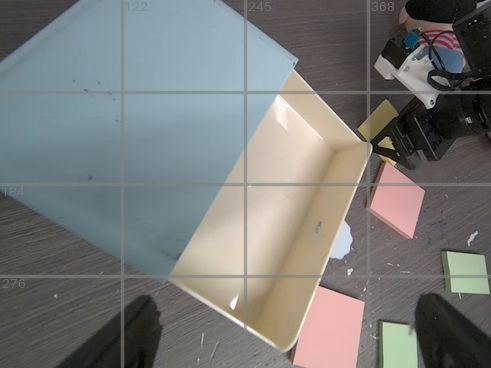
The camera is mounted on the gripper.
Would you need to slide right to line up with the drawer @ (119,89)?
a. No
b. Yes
a
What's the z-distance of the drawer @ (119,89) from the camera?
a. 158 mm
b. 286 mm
a
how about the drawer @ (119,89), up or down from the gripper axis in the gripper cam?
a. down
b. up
b
